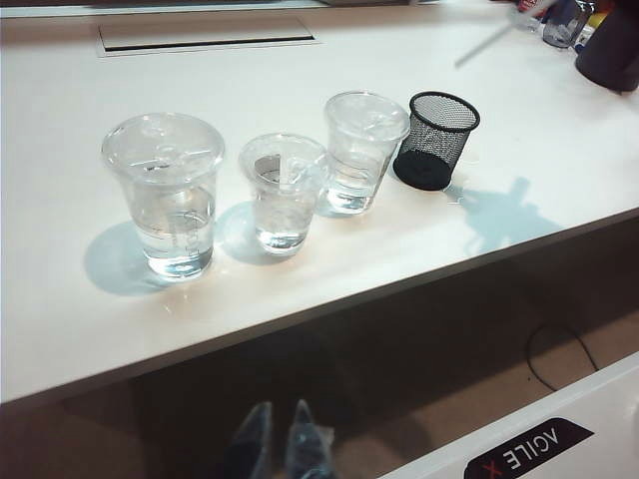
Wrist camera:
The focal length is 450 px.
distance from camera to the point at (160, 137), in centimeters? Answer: Looks like 38.1 cm.
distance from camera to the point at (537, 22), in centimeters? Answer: 106.7 cm from the camera.
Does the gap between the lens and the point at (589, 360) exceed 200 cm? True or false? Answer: false
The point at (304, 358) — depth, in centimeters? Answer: I'd say 123.0 cm.
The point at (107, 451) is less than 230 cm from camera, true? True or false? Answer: true
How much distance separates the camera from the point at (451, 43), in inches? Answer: Roughly 38.1 in from the viewpoint.
